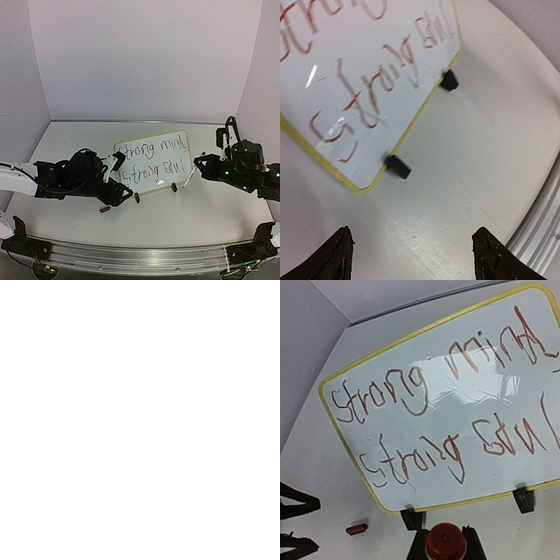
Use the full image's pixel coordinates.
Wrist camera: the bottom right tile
<question>Camera-to-marker at (446, 544) range? I need it in cm.</question>
<answer>7.2 cm</answer>
<question>In this picture, how far from the camera is the spot at (289, 288)? I need it in cm.</question>
<answer>75.4 cm</answer>
<question>Between the spot at (310, 469) and the spot at (412, 404), which is at greater depth?</question>
<answer>the spot at (310, 469)</answer>
